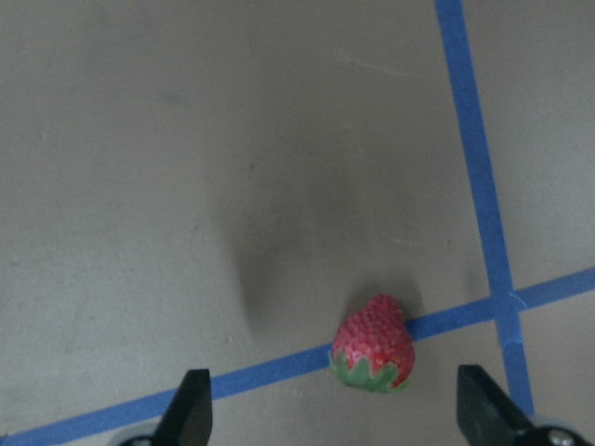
Question: Quick one: depth of the spot at (15, 229)? In m, please. A rough figure will do. Use a full sentence.
Answer: The camera sees the spot at (15, 229) at a depth of 0.16 meters.

Question: I'm wondering how far the spot at (558, 133) is from the spot at (402, 116). In m, please. A rough figure will do. Use a full sentence.
Answer: Measured point to point, the spot at (402, 116) and the spot at (558, 133) are 0.06 meters apart.

Question: What's the distance from my viewpoint to the spot at (558, 133)? In m, please. A rough figure will do. Use a full sentence.
Answer: The depth of the spot at (558, 133) is 0.17 meters.

Question: Give the depth of the spot at (241, 215) relative to the camera. In m, please. A rough figure will do. Use a full sentence.
Answer: The image puts the spot at (241, 215) at a depth of 0.17 meters.

Question: How far does the camera sit from the spot at (261, 127)? In m, please. A rough figure will do. Use a full sentence.
Answer: From where the picture was taken, the spot at (261, 127) is about 0.16 meters away.

Question: Tell me the distance from the viewpoint to the spot at (59, 404). In m, please. A rough figure will do. Use a full sentence.
Answer: Relative to the camera, the spot at (59, 404) sits at a depth of 0.17 meters.

Question: Guess how far the spot at (402, 116) is from the lens. In m, please. A rough figure will do. Use a full sentence.
Answer: The distance from the camera to the spot at (402, 116) is 0.17 meters.

Question: Camera distance of the spot at (49, 138)? In m, please. A rough figure will do. Use a full sentence.
Answer: The distance from the camera to the spot at (49, 138) is 0.16 meters.

